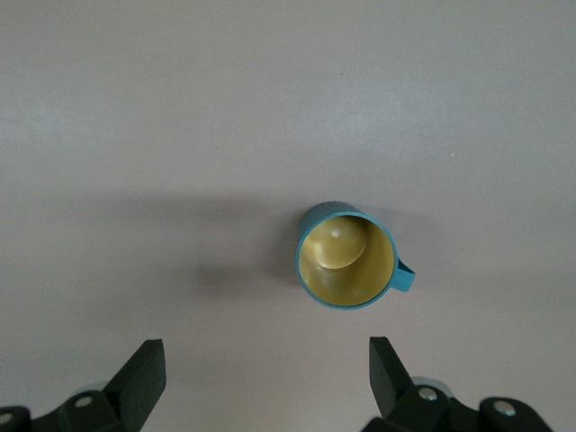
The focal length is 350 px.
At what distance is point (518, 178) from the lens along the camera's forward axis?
355 mm

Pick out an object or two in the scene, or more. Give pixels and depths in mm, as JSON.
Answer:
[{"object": "cup", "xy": [346, 256], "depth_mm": 371}]

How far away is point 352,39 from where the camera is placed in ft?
1.11

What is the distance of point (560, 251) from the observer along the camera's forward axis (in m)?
0.37

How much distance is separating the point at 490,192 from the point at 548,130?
3.22 inches

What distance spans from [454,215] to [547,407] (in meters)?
0.26

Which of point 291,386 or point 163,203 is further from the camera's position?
point 291,386

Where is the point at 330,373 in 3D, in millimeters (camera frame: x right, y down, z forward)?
(47, 180, 399)

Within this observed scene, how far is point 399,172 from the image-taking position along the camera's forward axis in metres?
0.36

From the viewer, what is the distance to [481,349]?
0.39 metres

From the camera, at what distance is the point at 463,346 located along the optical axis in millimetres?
388

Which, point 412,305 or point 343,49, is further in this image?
point 412,305

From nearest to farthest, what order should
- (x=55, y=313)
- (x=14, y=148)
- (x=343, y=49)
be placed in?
1. (x=343, y=49)
2. (x=14, y=148)
3. (x=55, y=313)

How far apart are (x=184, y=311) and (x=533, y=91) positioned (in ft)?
1.41

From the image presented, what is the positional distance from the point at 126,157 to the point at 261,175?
143 millimetres

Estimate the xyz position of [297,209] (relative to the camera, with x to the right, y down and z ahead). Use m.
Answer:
(0.008, -0.009, 0.368)

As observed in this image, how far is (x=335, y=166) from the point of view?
0.36 metres

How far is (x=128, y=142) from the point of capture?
0.36m
